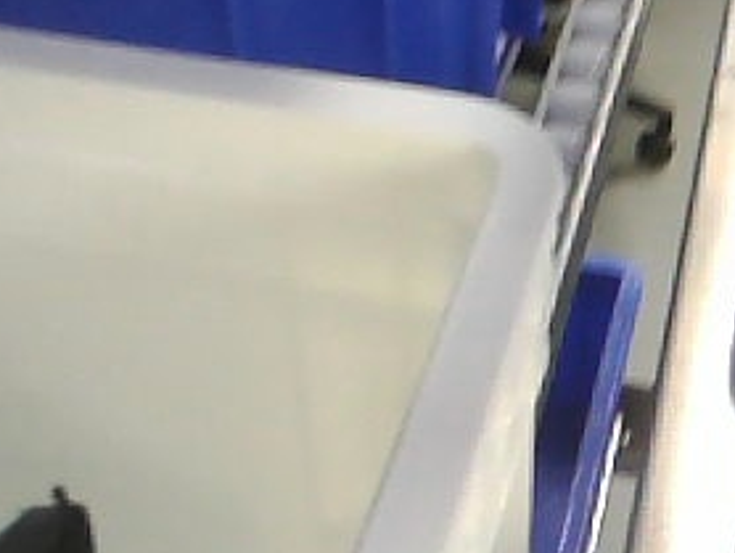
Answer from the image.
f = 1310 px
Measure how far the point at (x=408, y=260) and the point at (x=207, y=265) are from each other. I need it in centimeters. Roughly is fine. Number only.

5

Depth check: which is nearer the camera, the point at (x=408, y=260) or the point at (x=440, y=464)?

point at (x=440, y=464)

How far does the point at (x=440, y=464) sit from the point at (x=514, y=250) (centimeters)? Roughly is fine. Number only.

5

